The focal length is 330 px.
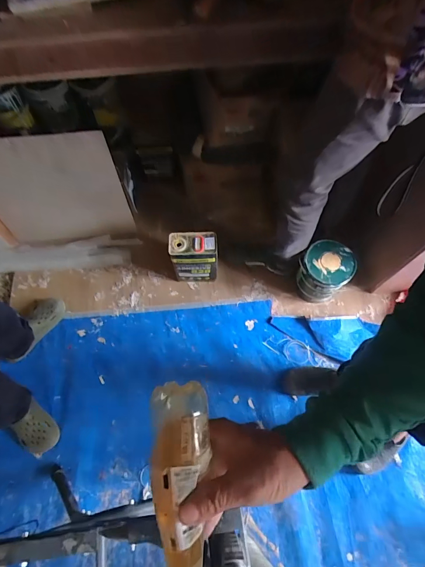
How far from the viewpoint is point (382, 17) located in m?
0.523

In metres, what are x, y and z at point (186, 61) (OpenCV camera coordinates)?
(-0.066, -0.566, 0.835)

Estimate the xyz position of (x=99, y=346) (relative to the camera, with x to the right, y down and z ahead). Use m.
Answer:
(-0.447, 0.249, 1.298)

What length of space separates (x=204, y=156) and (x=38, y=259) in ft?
2.825

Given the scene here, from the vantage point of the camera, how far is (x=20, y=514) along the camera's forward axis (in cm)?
107.6

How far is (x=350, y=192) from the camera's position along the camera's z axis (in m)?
1.100

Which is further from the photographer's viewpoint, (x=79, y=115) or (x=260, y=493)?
(x=79, y=115)

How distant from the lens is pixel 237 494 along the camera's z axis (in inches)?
10.54

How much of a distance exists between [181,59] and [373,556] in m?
1.576

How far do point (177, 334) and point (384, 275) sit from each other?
88.2 cm

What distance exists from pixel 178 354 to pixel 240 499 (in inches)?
40.39

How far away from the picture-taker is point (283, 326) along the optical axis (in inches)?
52.34

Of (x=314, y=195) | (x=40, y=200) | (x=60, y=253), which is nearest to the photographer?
(x=314, y=195)

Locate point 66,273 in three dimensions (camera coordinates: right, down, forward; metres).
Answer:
(-0.642, -0.042, 1.444)

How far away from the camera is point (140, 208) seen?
1485 millimetres

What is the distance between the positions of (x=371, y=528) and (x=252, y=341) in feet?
2.382

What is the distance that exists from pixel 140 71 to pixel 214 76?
0.199m

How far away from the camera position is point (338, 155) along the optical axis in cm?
73.3

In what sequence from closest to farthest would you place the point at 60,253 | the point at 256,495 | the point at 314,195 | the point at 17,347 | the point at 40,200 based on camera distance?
the point at 256,495, the point at 314,195, the point at 17,347, the point at 40,200, the point at 60,253

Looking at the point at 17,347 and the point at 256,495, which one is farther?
the point at 17,347

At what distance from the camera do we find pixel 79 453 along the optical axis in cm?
115.3

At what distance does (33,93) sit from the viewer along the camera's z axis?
1.234m

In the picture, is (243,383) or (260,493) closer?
(260,493)
